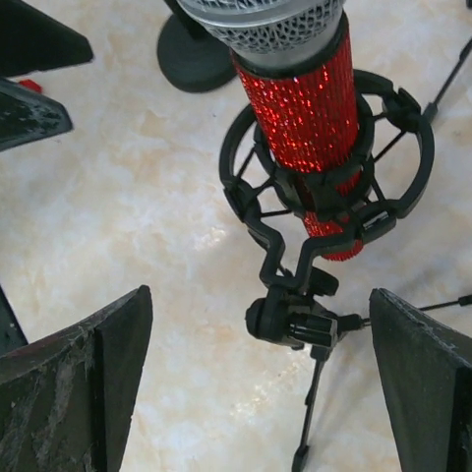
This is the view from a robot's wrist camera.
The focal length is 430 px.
**Would a 0.013 m advance of the TCP along its approach vector fall short of the glittery red microphone at (284, 34)? Return a boolean.**
true

